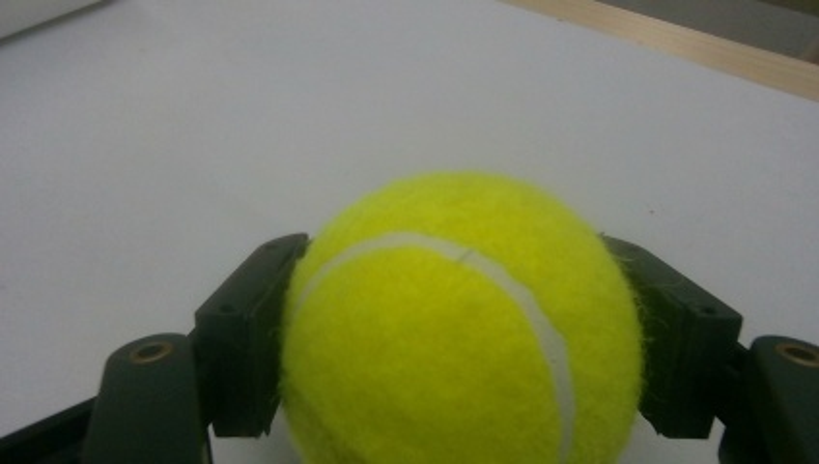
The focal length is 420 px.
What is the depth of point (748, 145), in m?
0.182
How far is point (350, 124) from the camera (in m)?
0.180
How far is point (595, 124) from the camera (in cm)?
18.7
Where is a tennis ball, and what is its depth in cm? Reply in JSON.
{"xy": [462, 333], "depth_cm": 5.8}
